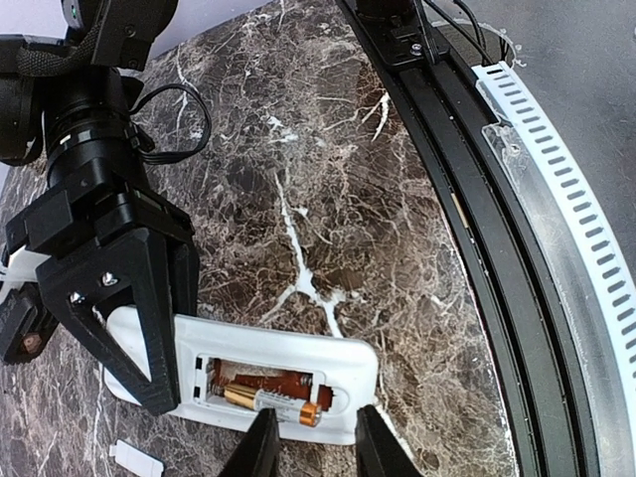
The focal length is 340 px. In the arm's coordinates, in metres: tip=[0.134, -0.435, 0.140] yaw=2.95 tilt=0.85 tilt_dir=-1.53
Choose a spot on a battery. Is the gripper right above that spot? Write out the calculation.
Battery: pixel (292, 409)
Going straight down, the gripper lands at: (343, 408)
Error right in the image ~ -0.020 m
Error up in the image ~ -0.001 m
Image right, in the arm's axes = (cos(yaw), sin(yaw)) = (cos(2.95), sin(2.95)) = (-0.982, 0.190)
Image up, in the arm's axes = (-sin(yaw), cos(yaw)) = (-0.190, -0.982)
Move = error right * image right + error up * image up = -0.020 * (-0.982, 0.190) + (-0.001) * (-0.190, -0.982) = (0.020, -0.003) m
Target = tip + move = (0.134, -0.435) + (0.020, -0.003) = (0.154, -0.438) m
Distance to move = sqrt(0.020**2 + (-0.003)**2) = 0.02022 m
Lined up (within 0.02 m)? 0.02022 >= 0.02, so no
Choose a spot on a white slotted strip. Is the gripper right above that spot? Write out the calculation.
White slotted strip: pixel (572, 194)
Going straight down, the gripper lands at: (343, 408)
Error right in the image ~ 0.174 m
Error up in the image ~ 0.122 m
Image right, in the arm's axes = (cos(yaw), sin(yaw)) = (cos(2.95), sin(2.95)) = (-0.982, 0.190)
Image up, in the arm's axes = (-sin(yaw), cos(yaw)) = (-0.190, -0.982)
Move = error right * image right + error up * image up = 0.174 * (-0.982, 0.190) + 0.122 * (-0.190, -0.982) = (-0.194, -0.087) m
Target = tip + move = (0.134, -0.435) + (-0.194, -0.087) = (-0.060, -0.522) m
Distance to move = sqrt((-0.194)**2 + (-0.087)**2) = 0.213 m
Lined up (within 0.02 m)? 0.213 >= 0.02, so no
